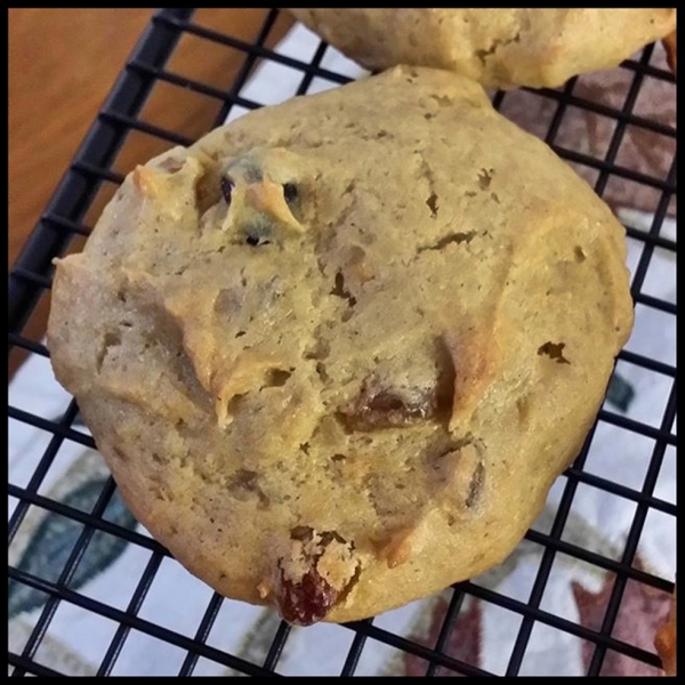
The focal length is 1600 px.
Operator: Tell me how wide the cookie at pixel x=345, y=341 is.
Robot: Approximately 69 mm.
Operator: What is the depth value of the wire cooling rack?
Robot: The camera is 216 mm from the wire cooling rack.
Operator: How long is the raisin at pixel x=387, y=409, measured along its longest visible side?
Robot: 12 mm, roughly.
